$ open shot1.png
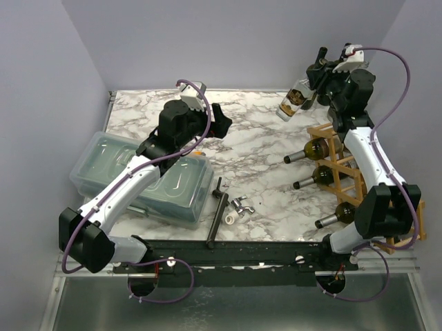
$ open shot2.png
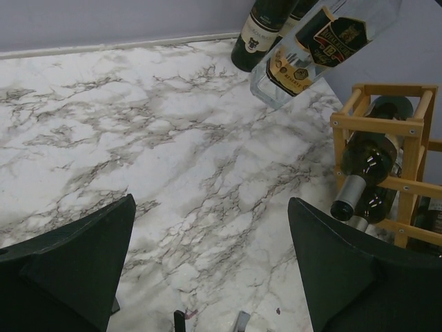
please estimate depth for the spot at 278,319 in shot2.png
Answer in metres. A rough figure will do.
~0.43 m.

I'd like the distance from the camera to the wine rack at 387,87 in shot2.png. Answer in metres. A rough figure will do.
~0.47 m.

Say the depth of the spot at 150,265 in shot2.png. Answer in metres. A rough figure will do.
~0.39 m.

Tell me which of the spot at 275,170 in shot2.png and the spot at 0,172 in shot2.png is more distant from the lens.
The spot at 275,170 in shot2.png.

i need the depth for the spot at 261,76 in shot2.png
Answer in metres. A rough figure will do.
~0.39 m.

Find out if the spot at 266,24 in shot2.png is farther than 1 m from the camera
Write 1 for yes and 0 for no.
0

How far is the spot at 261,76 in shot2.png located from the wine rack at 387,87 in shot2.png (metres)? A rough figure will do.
~0.24 m.

